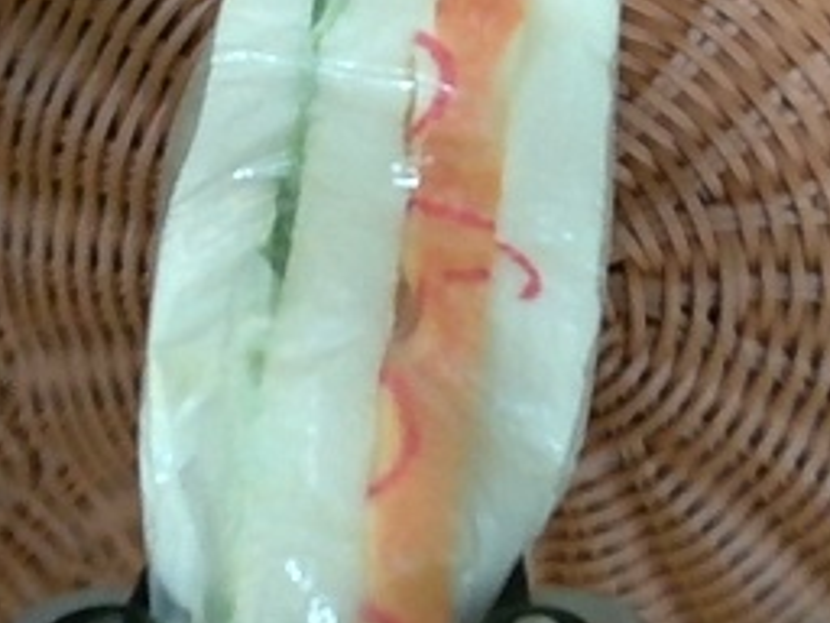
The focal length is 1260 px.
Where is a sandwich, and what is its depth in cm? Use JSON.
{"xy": [393, 277], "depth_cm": 14.4}
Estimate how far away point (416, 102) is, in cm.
15.4
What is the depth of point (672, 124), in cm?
23.2
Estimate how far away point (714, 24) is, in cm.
22.7
